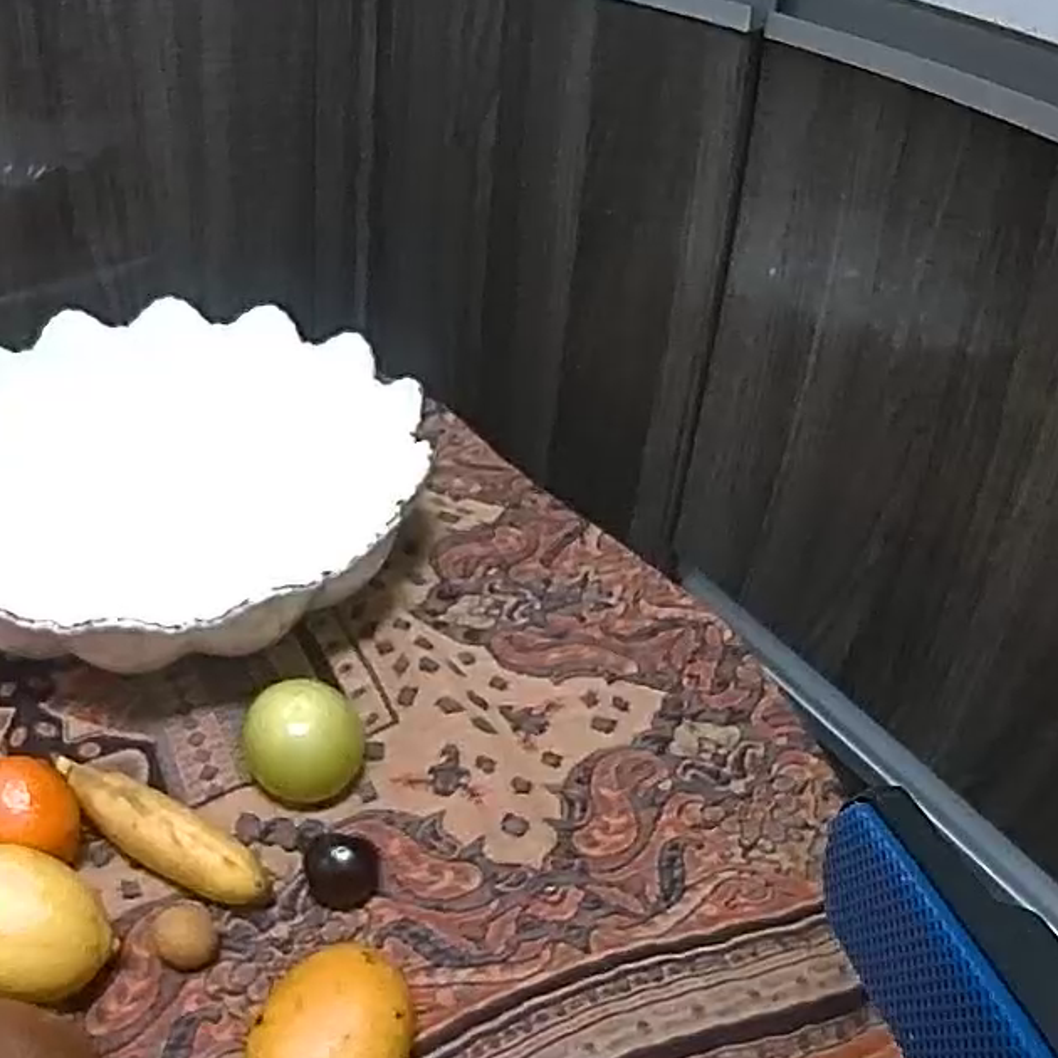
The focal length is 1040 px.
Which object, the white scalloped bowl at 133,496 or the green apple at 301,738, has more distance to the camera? white scalloped bowl
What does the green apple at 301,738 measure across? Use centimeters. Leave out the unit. 4.9
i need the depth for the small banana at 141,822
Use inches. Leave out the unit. 14.0
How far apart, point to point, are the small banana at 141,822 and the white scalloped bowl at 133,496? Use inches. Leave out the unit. 9.3
